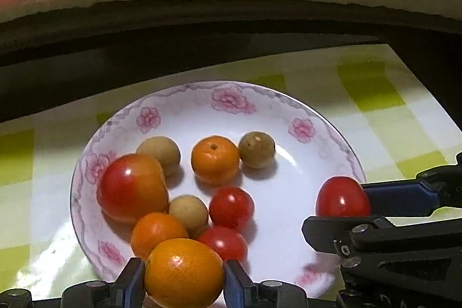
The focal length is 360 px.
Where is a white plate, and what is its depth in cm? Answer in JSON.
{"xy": [310, 147], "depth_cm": 24.8}
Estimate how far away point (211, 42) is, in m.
0.292
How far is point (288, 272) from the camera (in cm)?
20.4
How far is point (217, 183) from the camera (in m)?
0.237
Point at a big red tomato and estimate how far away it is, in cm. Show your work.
Pixel: (133, 187)
Edges: (97, 201), (164, 176)
Size in pixels = √((164 − 97)² + (201 − 176)²) = 72 px
Physical size ≈ 4.2 cm
Distance = focal length × physical size / size in pixels = 360 × 4.2 / 72 = 21.0 cm
